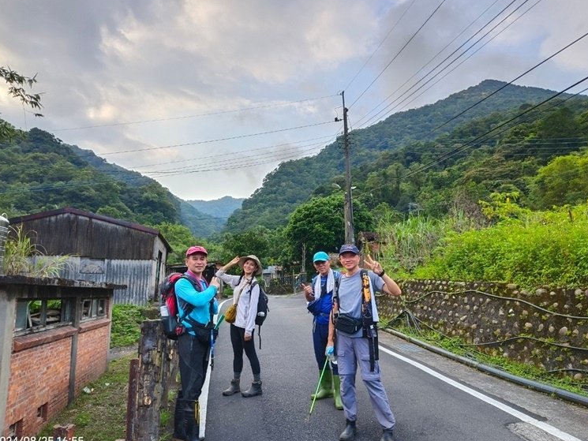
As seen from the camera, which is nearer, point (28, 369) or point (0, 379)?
point (0, 379)

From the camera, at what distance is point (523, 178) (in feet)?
112

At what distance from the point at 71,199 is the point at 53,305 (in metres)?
46.4

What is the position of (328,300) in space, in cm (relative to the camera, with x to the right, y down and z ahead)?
(45, 103, 510)

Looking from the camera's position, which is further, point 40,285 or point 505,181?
point 505,181

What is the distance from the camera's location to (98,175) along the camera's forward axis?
52.0 meters

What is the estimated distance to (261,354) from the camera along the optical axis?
27.3 feet

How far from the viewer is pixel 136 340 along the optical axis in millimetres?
12764

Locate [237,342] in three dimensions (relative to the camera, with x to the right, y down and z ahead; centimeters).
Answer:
(-80, 173, 561)

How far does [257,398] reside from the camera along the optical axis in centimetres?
542

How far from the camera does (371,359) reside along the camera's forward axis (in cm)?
399

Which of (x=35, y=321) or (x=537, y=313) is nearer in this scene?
(x=35, y=321)

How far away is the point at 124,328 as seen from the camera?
13.9 meters

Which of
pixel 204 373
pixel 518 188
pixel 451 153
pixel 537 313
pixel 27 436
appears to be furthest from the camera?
pixel 518 188

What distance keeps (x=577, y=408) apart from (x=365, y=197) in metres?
47.9

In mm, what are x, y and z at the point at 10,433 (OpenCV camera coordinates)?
(-3196, 2406, 4470)

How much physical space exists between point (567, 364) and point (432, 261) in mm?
7423

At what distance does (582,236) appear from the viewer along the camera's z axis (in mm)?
7014

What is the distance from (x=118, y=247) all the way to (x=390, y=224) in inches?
555

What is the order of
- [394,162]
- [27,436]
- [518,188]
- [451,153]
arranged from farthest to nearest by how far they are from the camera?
[394,162]
[518,188]
[451,153]
[27,436]

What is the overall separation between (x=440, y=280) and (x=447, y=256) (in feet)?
3.43

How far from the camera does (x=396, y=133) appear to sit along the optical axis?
253 ft

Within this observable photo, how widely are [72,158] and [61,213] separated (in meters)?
40.5
